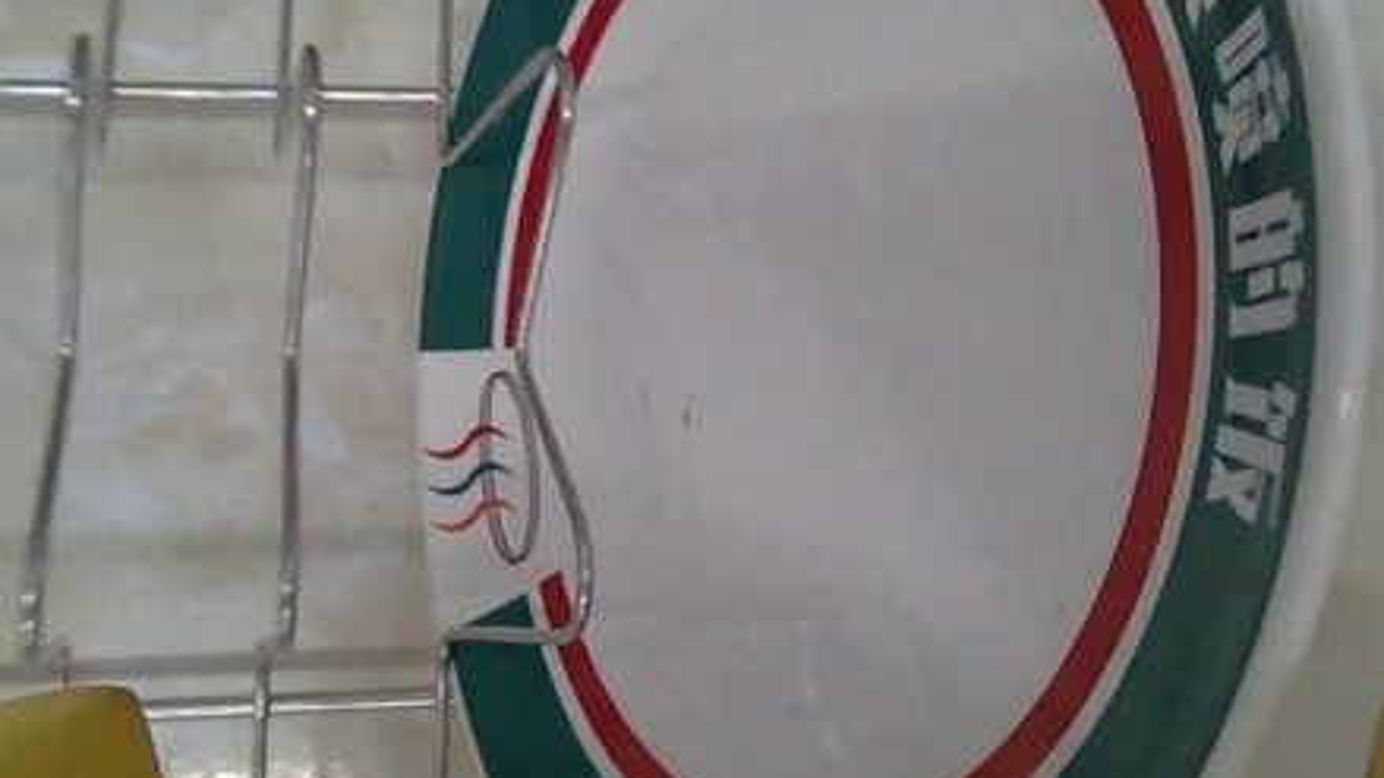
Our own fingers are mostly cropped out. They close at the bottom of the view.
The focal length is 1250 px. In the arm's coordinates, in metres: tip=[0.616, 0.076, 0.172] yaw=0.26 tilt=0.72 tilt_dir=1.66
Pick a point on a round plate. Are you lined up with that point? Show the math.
Round plate: at (915, 303)
Where the gripper would land if lowered straight down: (676, 685)
Gap right in the image ≈ 0.024 m
Gap up in the image ≈ 0.045 m
Image right, in the arm's axes = (cos(yaw), sin(yaw)) = (cos(0.26), sin(0.26)) = (0.966, 0.257)
Image up, in the arm's axes = (-sin(yaw), cos(yaw)) = (-0.257, 0.966)
Move = gap right × image right + gap up × image up = 0.024 × (0.966, 0.257) + 0.045 × (-0.257, 0.966) = (0.012, 0.050) m
Goal = tip + move = (0.616, 0.076) + (0.012, 0.050) = (0.628, 0.126) m
Distance to move = √(0.012² + 0.050²) = 0.051 m
Lined up (within 0.02 m)? 0.051 ≥ 0.02, so no
